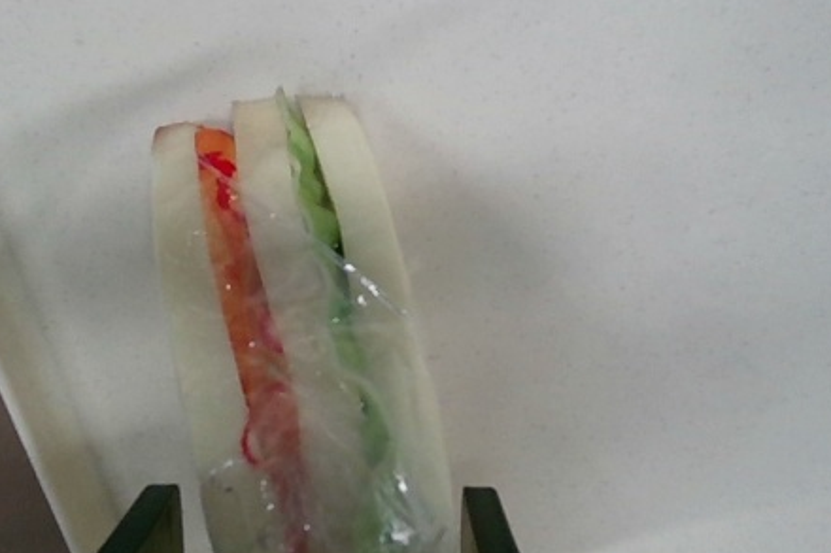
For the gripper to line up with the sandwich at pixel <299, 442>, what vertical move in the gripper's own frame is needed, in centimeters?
2.5 up
